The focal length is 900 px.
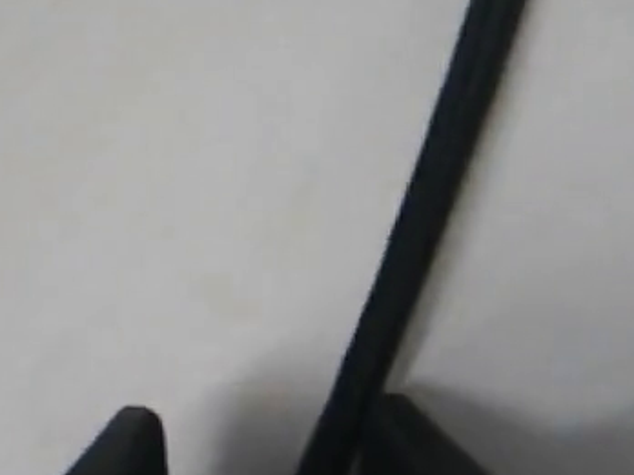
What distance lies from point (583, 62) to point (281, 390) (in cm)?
5.4

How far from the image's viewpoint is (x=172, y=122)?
0.410ft

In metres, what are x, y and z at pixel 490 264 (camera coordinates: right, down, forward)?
(0.020, 0.003, 0.109)

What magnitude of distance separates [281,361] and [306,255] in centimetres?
1.4

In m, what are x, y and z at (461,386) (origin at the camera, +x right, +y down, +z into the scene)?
(0.017, 0.018, 0.108)

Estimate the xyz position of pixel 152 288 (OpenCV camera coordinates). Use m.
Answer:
(-0.023, 0.007, 0.123)

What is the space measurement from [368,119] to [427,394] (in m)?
0.04

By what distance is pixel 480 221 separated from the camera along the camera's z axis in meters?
0.11

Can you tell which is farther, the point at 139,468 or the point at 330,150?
the point at 330,150

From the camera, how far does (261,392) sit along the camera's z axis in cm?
11.6

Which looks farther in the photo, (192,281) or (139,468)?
(192,281)

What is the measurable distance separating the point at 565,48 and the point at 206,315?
5.5 cm

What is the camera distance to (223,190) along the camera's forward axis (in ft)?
0.40

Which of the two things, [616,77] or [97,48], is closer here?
[616,77]

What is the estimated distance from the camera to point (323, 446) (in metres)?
0.11

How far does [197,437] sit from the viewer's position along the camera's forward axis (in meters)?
0.12

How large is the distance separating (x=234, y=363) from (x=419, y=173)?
3.4 cm

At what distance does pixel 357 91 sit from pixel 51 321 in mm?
55

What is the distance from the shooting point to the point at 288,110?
4.70 inches

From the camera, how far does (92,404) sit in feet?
0.41

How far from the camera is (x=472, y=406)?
0.11 metres
